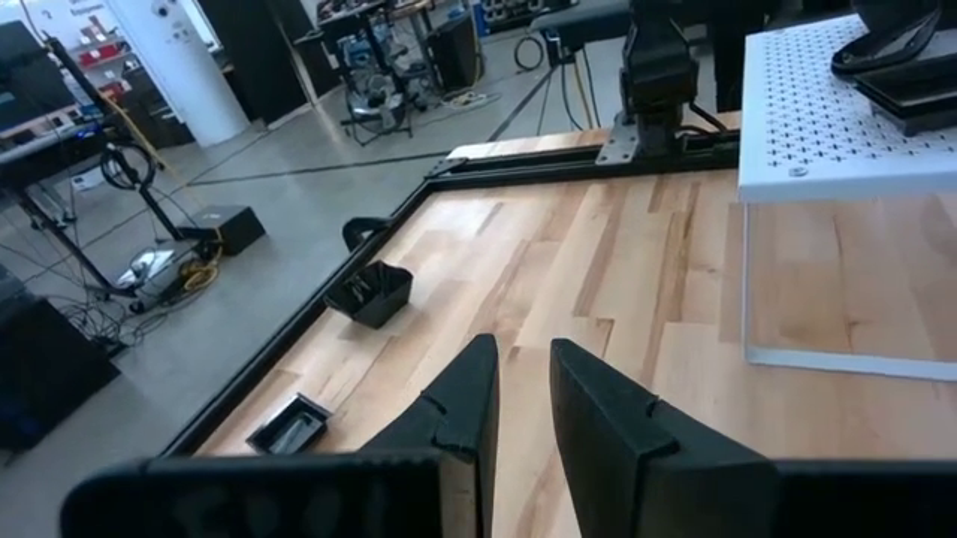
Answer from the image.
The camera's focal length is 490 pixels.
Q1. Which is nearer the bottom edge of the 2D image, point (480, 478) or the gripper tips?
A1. point (480, 478)

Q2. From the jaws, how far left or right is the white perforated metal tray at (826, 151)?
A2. 19.6 centimeters to the right

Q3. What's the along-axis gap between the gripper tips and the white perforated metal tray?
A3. 20.0 centimeters

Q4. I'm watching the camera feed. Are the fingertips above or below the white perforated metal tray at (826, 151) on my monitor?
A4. below

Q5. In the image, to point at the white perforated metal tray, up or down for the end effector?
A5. up

